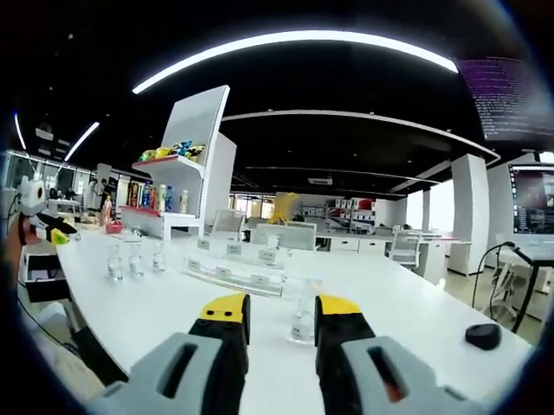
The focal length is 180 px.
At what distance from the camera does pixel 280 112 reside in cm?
281.6

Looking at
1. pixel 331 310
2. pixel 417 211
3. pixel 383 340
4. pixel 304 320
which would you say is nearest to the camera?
pixel 383 340

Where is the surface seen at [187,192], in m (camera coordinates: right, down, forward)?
(-0.739, -0.123, 1.242)

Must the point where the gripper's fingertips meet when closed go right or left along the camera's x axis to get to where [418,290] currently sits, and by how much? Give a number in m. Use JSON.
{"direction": "right", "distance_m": 0.430}

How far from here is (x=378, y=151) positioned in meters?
3.730

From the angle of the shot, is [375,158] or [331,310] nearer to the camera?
[331,310]

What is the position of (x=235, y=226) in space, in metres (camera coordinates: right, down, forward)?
(-0.658, 0.246, 2.354)

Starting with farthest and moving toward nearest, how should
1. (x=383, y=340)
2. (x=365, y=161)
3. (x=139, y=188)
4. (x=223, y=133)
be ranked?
(x=365, y=161) → (x=223, y=133) → (x=139, y=188) → (x=383, y=340)

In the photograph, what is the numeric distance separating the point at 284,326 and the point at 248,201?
534.9 centimetres

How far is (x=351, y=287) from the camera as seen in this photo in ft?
1.724

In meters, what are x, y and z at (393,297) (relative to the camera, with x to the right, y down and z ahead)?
(0.315, 0.260, 0.412)

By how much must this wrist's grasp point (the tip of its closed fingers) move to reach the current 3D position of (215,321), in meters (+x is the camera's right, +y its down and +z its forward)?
(-0.042, -0.006, -0.064)

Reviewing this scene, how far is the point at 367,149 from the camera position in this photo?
3.739m

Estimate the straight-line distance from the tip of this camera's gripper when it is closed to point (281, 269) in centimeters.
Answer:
37.8

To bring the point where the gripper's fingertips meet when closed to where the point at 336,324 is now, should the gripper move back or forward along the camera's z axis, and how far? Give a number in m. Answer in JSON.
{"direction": "back", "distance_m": 0.056}

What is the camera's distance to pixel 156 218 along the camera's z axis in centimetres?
93.8

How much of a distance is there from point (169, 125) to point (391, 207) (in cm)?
602.0

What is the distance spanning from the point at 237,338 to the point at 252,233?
8.914 feet

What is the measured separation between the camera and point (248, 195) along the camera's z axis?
217.50 inches

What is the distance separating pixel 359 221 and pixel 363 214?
240 mm

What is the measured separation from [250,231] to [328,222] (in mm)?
3236

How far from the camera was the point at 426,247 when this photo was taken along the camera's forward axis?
214.5 centimetres

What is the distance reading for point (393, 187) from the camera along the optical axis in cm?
511.1

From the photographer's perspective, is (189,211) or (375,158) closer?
(189,211)

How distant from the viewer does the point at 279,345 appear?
0.772 ft

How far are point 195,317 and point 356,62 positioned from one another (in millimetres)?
2701

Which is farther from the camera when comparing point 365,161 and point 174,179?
point 365,161
